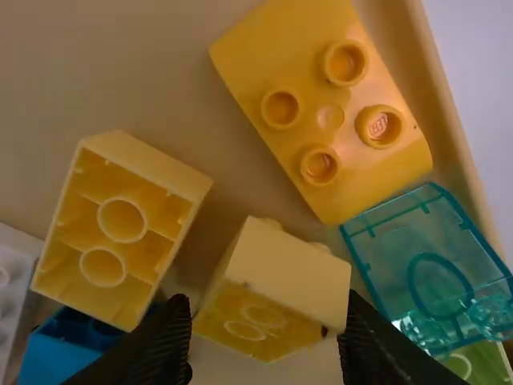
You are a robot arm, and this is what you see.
Input: Which is the shorter reach from the fingertips, the tilted yellow block at (280, 273) or the blue block at (60, 353)?
Output: Pretty sure it's the tilted yellow block.
Input: What left/right and up/down correction puts the white block at (16, 281) dead ahead of the jaws? No need to be exact.
Output: 0.08 metres left and 0.00 metres up, roughly.
Input: from the fingertips, is the upturned yellow block at (116, 225) under 0.02 metres away
Output: nope
Input: For this image, determine the depth of the white block at (16, 281). No need to be exact.
Output: 0.10 metres.
